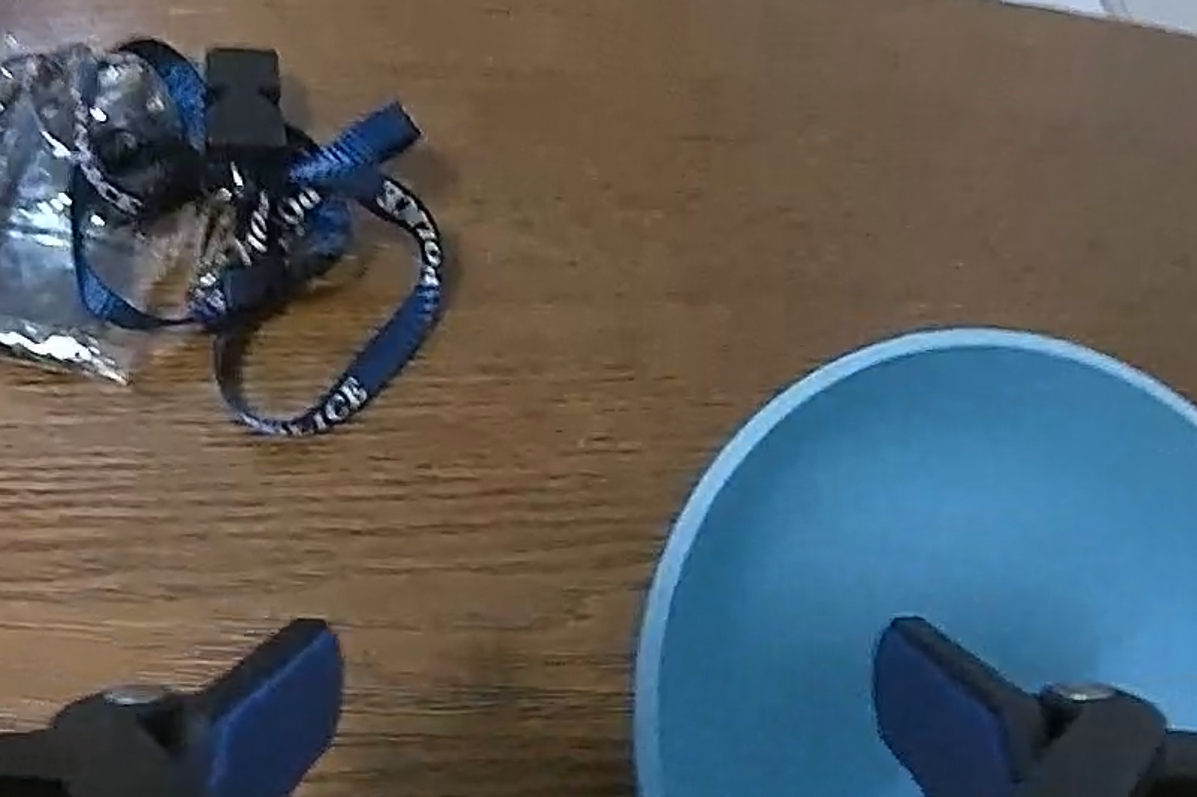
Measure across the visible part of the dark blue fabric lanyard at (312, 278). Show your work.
True size ≈ 8.4 cm
Endpoints: (107, 322), (444, 250)
Size in the image = √((444 - 107)² + (322 - 250)²) = 345 px
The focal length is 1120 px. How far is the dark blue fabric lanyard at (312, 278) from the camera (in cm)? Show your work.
Depth = focal length × true size / size in the image = 1120 × 8.4 / 345 = 27.3 cm
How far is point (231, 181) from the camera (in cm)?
26.0
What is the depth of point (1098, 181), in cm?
34.3
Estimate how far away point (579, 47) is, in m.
0.327
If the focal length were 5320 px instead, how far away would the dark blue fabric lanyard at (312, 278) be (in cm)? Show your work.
Depth = focal length × true size / size in the image = 5320 × 8.4 / 345 = 129.5 cm
